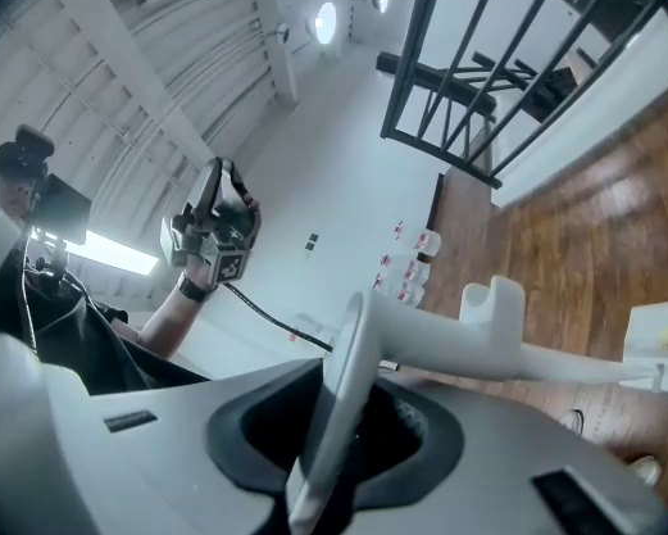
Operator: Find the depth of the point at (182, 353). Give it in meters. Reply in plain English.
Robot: Somewhere near 2.04 m.
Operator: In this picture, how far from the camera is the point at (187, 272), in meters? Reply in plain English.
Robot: About 0.27 m from the camera.
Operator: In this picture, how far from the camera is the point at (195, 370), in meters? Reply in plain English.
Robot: 1.99 m or so.
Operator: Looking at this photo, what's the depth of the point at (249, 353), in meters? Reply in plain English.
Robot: The camera is 2.09 m from the point at (249, 353).
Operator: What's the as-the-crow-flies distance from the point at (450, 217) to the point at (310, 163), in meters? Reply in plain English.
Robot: roughly 1.90 m
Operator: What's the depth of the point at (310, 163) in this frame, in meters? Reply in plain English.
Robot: Approximately 2.45 m.
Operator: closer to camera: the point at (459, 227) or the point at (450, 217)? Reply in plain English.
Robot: Going with the point at (459, 227).
